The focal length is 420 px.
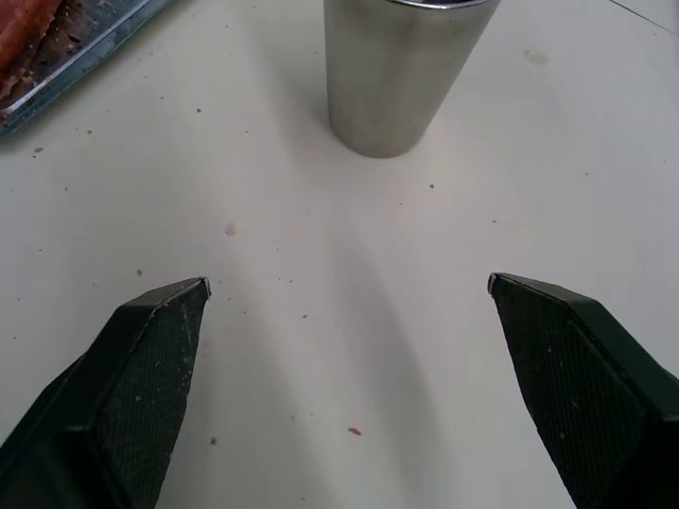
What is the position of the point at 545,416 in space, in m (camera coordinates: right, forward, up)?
(0.040, 0.078, -0.031)

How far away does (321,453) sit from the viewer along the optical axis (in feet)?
0.483

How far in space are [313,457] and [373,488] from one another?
23 millimetres

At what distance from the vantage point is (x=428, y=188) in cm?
19.6

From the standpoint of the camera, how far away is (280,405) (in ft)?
0.503

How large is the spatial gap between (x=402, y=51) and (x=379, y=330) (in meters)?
0.101

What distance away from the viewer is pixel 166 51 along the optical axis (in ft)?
0.697

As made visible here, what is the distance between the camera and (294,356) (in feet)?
0.529

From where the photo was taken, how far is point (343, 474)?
0.145m

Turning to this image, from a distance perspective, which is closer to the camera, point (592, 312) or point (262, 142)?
point (592, 312)

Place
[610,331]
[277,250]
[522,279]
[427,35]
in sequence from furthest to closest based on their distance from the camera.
1. [277,250]
2. [427,35]
3. [522,279]
4. [610,331]

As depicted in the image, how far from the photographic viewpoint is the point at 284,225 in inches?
7.27

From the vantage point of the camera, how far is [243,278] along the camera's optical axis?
6.85 inches

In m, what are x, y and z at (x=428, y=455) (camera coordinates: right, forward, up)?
(0.034, 0.147, -0.071)

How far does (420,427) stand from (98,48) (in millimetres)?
213

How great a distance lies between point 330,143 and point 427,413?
12.7 centimetres

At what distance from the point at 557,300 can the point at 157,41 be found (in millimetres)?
224

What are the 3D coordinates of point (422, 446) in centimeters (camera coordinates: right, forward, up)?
(3.2, 14.8, -6.9)

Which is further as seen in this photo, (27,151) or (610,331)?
(27,151)

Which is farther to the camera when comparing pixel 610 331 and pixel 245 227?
pixel 245 227

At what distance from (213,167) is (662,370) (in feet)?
0.584

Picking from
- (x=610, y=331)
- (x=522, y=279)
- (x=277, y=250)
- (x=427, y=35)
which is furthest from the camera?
(x=277, y=250)

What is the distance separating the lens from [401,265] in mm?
179
